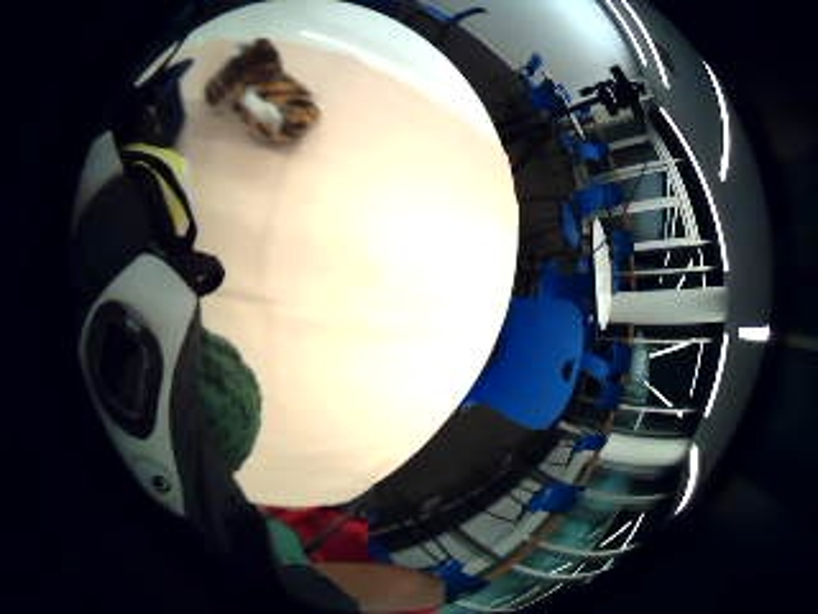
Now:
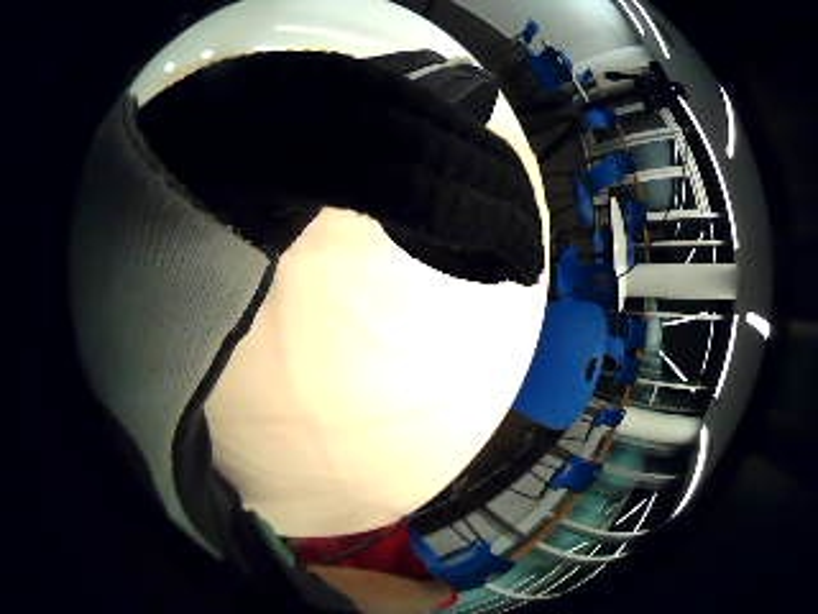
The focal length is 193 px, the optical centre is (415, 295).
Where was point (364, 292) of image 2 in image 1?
[348, 203]
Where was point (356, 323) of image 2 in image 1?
[337, 224]
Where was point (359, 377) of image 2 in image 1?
[329, 270]
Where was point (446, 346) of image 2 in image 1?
[410, 272]
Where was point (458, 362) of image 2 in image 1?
[422, 292]
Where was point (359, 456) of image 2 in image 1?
[312, 369]
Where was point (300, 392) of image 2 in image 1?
[276, 270]
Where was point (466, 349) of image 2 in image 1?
[430, 283]
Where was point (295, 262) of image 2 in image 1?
[305, 172]
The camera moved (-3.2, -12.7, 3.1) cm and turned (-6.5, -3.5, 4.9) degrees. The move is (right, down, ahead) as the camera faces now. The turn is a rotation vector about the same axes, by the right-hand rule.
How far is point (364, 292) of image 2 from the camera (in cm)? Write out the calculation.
In image 1: (348, 203)
Lens distortion: too large to triangulate
Depth ≈ 17.5 cm
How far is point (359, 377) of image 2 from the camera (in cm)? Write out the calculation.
In image 1: (329, 270)
Lens distortion: small
Without the rotation = (329, 270) rotated by (6.5, 3.5, -4.9) degrees = (339, 255)
Shift in y = 255 - 377 = -122 px
Pixels from centre = 255 - 295 = -40 px
Depth = (focal length · move down - pixels from centre · move ahead) / shift = (193 · (-12.7) - (-40) · 3.1) / (-122) = (-2451.1 - (-124)) / (-122) = -2327.1 / (-122) = 19.1 cm
